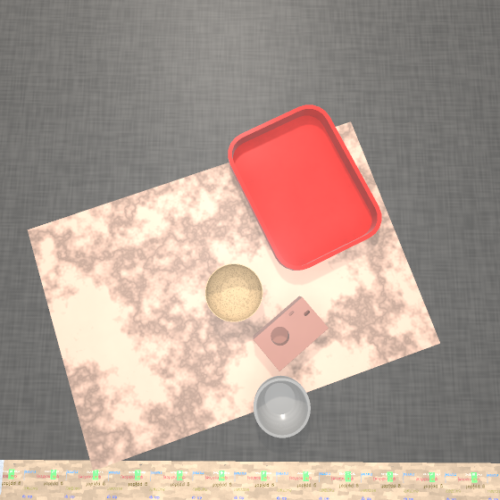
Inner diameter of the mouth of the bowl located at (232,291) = 95 millimeters
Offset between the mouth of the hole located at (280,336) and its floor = 17 millimeters
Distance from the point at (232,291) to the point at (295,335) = 133 millimeters
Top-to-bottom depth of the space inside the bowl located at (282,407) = 32 millimeters
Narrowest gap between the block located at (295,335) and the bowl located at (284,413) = 7 millimeters
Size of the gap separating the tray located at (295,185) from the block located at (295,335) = 46 millimeters
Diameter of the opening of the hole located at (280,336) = 32 millimeters
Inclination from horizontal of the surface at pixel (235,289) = 0 degrees
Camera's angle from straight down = 6 degrees
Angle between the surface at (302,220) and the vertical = 90 degrees
